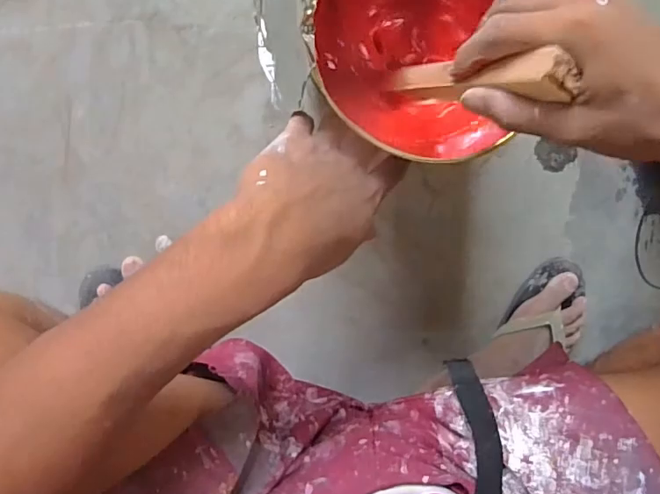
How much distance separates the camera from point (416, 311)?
1.984 ft

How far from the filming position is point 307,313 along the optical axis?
578mm

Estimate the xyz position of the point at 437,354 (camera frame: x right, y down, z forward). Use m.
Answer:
(0.130, 0.130, 0.633)

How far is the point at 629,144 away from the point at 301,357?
17.57 inches

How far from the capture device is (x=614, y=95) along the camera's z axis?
0.219m

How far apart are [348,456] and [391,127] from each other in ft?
0.856

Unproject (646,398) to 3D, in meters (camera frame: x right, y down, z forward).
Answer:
(0.252, 0.126, 0.365)

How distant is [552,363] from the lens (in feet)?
1.488

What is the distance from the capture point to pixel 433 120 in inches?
15.83

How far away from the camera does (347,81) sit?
387 millimetres

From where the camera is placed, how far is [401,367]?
0.633 metres

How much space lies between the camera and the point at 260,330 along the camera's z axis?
0.577m

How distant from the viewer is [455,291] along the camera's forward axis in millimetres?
599

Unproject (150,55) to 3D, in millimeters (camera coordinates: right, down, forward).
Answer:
(-176, -185, 484)

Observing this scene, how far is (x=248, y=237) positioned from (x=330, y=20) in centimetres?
20.9
